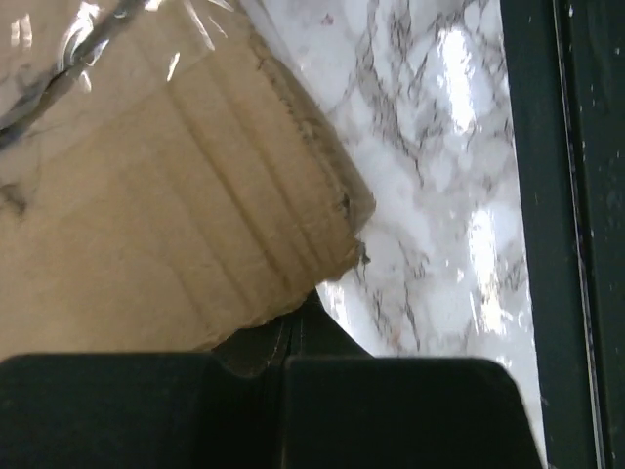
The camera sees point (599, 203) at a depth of 24.0 centimeters.
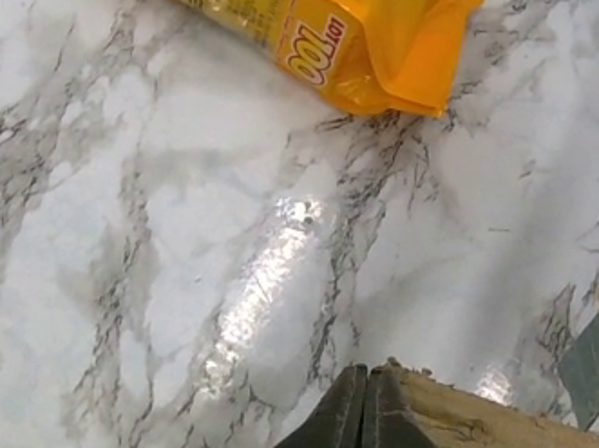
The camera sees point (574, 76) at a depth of 40.4 centimeters.
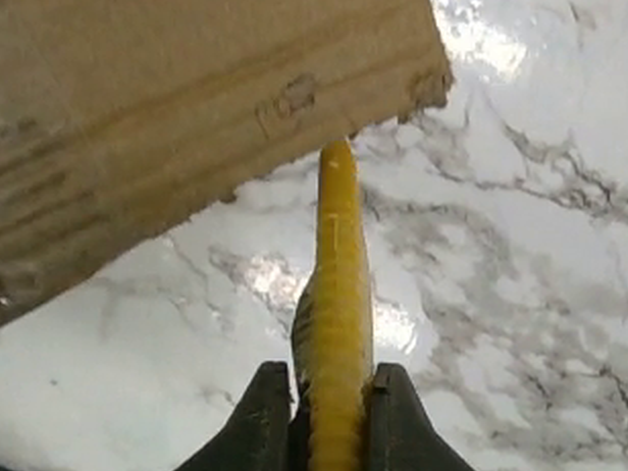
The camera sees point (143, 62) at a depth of 11.3 centimeters.
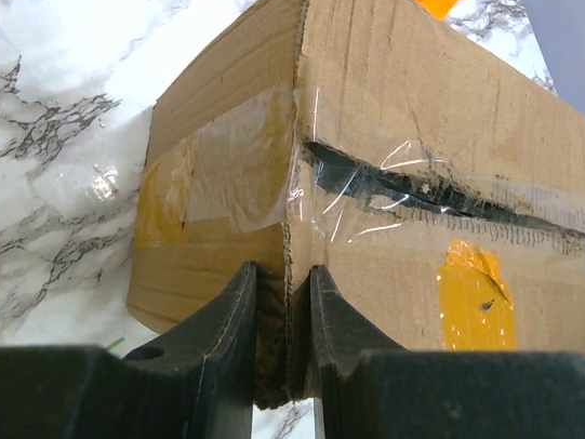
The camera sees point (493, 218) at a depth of 19.5 centimeters.
